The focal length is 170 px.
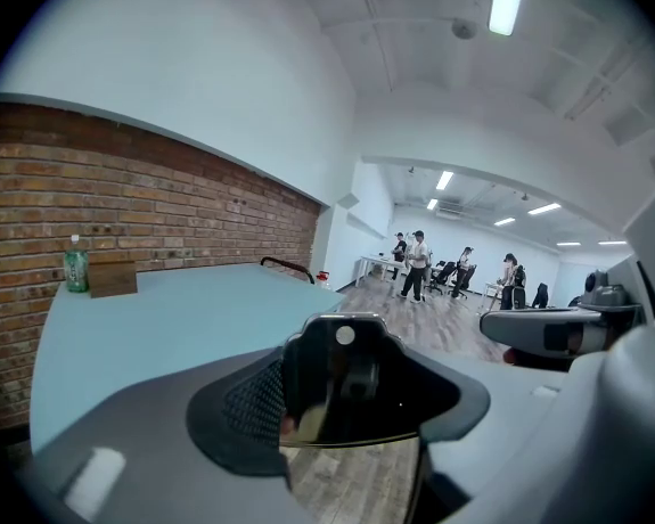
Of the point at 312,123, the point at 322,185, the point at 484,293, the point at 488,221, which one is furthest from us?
the point at 488,221

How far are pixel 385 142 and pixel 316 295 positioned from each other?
1905mm

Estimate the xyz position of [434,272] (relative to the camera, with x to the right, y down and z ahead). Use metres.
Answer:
(3.407, 0.347, 4.880)

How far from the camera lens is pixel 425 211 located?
5.388 metres

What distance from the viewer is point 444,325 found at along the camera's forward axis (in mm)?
2397

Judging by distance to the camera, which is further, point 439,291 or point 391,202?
point 391,202

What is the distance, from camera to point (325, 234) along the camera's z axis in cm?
198.7

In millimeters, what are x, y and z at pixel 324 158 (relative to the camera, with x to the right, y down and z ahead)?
(-43, -1018, 1545)

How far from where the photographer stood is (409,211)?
5.609 metres

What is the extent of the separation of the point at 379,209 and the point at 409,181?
4.373ft

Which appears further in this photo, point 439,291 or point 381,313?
point 439,291

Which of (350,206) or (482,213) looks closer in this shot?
(350,206)

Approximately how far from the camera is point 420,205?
17.190 feet

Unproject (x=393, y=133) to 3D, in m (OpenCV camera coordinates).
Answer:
(0.750, -1.504, 1.640)

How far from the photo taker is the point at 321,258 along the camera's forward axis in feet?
6.636

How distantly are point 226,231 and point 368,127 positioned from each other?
2012 millimetres

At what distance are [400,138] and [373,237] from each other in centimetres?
321.5

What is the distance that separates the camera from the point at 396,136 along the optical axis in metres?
1.625

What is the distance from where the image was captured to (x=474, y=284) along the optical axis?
4859mm

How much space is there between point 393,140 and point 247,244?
1897 mm

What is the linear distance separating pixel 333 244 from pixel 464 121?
2.152 meters

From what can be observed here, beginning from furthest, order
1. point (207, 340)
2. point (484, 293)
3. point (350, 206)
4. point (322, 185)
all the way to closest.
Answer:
point (484, 293), point (350, 206), point (322, 185), point (207, 340)

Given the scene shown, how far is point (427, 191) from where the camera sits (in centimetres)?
462.2
